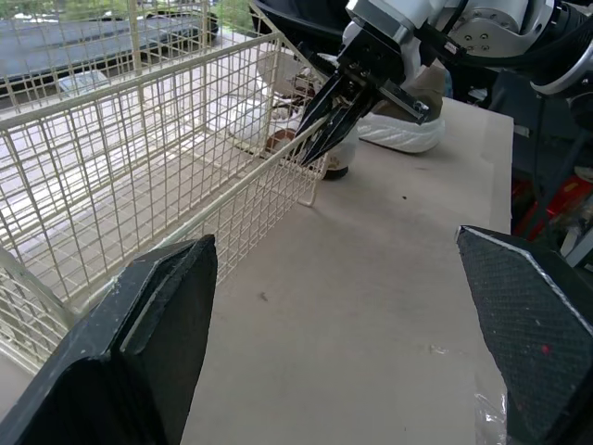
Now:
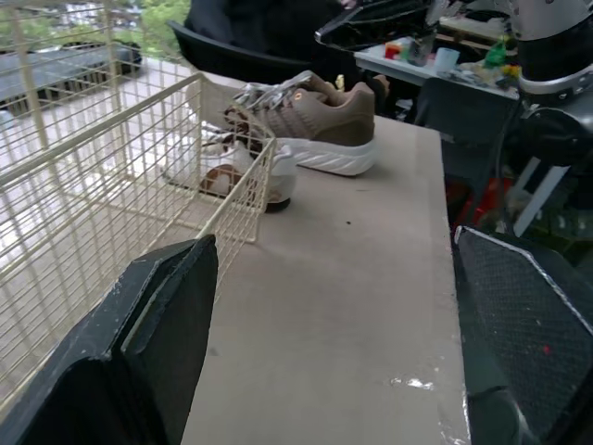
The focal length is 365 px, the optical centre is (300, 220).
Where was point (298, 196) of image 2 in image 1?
[357, 166]
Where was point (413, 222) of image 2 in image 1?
[473, 203]
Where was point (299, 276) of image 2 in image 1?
[350, 240]
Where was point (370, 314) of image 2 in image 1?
[416, 284]
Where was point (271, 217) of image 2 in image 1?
[329, 183]
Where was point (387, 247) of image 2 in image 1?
[442, 224]
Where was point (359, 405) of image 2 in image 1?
[396, 363]
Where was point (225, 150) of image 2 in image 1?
[290, 115]
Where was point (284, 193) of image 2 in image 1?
[343, 161]
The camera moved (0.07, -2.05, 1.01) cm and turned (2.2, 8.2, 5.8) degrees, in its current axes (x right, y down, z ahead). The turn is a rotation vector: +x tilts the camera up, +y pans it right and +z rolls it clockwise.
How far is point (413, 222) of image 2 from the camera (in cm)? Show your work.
Same point in image 1: (473, 203)
Lens distortion: small
Corrected for the turn = (473, 203) rotated by (-2.2, -8.2, -5.8) degrees = (411, 204)
Parallax in y = 204 - 222 = -18 px
Pixels from centre = 204 - 220 = -16 px
Depth = (focal length * move down - pixels from centre * move ahead) / parallax = (365 * (-2.05) - (-16) * 1.01) / (-18) = (-748.25 - (-16.16)) / (-18) = -732.09 / (-18) = 40.7 cm
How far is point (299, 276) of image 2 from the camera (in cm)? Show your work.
Same point in image 1: (350, 240)
Lens distortion: small
Corrected for the turn = (350, 240) rotated by (-2.2, -8.2, -5.8) degrees = (300, 251)
Parallax in y = 251 - 276 = -25 px
Pixels from centre = 251 - 220 = 31 px
Depth = (focal length * move down - pixels from centre * move ahead) / parallax = (365 * (-2.05) - 31 * 1.01) / (-25) = (-748.25 - 31.31) / (-25) = -779.56 / (-25) = 31.2 cm
